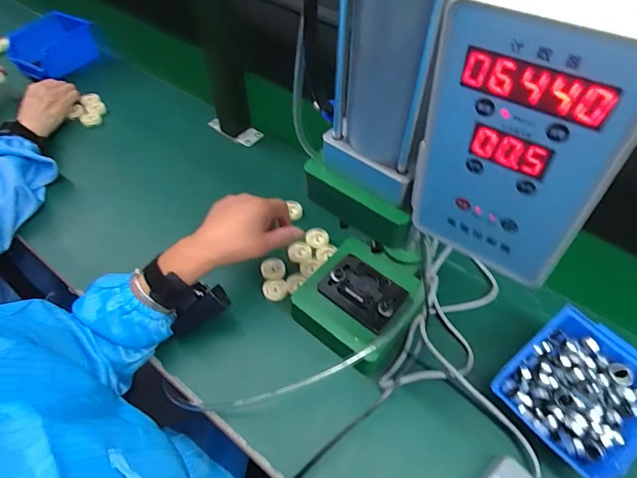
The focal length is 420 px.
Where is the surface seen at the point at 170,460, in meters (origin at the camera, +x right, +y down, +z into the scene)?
(-0.122, 0.182, 0.348)

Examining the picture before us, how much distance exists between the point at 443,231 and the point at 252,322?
326mm

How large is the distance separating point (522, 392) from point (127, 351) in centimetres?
43.3

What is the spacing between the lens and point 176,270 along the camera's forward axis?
0.458m

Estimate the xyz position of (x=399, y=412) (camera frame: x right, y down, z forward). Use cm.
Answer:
(9.3, 19.9, 48.5)

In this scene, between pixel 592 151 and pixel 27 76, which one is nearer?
pixel 592 151

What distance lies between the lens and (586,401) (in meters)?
0.421

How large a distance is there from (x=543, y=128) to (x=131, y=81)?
83.1 cm

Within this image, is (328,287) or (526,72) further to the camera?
(328,287)

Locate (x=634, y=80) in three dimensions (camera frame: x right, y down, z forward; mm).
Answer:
(116, -58, 156)

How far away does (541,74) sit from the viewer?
0.178 metres

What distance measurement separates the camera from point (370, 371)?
508 mm

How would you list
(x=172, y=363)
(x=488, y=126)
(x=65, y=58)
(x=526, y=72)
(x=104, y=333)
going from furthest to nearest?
(x=65, y=58)
(x=172, y=363)
(x=104, y=333)
(x=488, y=126)
(x=526, y=72)

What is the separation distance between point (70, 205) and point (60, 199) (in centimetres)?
1.6

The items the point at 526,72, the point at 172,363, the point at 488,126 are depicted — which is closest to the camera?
the point at 526,72

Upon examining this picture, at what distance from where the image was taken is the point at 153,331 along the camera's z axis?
0.470 meters

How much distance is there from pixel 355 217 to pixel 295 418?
281mm

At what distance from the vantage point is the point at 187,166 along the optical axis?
72.7 cm

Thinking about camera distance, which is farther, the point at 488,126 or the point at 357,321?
the point at 357,321

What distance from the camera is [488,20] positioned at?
0.176m

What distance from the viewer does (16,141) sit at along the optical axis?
641mm

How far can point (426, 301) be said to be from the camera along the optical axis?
500 millimetres

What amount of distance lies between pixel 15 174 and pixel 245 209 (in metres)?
0.383
